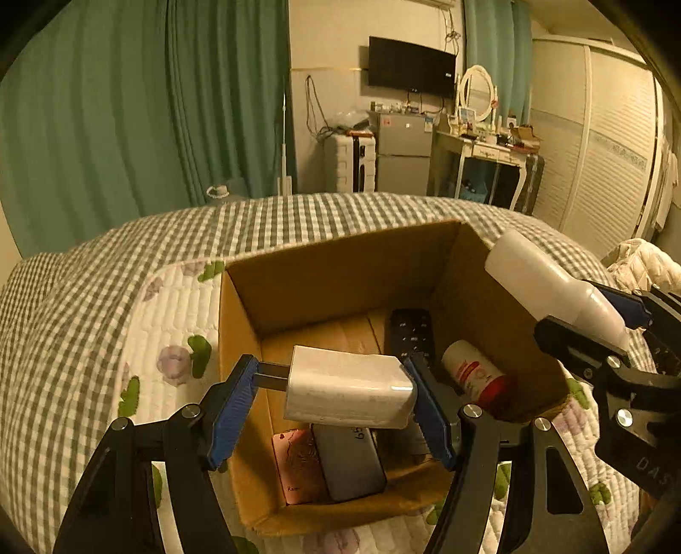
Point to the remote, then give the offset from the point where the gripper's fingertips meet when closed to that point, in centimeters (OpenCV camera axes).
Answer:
[410, 335], offset (7.7, 0.7, 11.1)

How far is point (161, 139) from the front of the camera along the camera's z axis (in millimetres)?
1277

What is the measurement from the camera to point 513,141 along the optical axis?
57.13 inches

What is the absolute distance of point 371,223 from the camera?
0.39 meters

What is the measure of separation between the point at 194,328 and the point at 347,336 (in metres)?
0.17

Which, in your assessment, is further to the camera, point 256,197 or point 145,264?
point 256,197

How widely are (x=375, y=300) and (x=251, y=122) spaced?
1.93 meters

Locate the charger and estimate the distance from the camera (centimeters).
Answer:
(347, 391), 8.8 centimeters

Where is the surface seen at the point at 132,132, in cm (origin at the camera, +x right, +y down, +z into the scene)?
(-107.2, -85.9, 90.8)

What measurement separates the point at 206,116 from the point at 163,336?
1963 mm

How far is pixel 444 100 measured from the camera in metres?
1.53

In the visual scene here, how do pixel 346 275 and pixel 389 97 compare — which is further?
pixel 389 97

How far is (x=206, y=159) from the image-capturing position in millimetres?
1681

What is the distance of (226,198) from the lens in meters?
1.30

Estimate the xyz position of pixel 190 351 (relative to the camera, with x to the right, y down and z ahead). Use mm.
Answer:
(-145, 61, 239)

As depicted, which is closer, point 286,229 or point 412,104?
point 286,229

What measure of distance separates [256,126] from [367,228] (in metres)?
1.79

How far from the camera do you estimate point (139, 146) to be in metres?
1.01

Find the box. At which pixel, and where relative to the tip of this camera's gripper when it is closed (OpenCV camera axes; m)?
(340,277), offset (0.009, -0.047, 0.098)

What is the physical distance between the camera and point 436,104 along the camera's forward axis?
1.56 metres
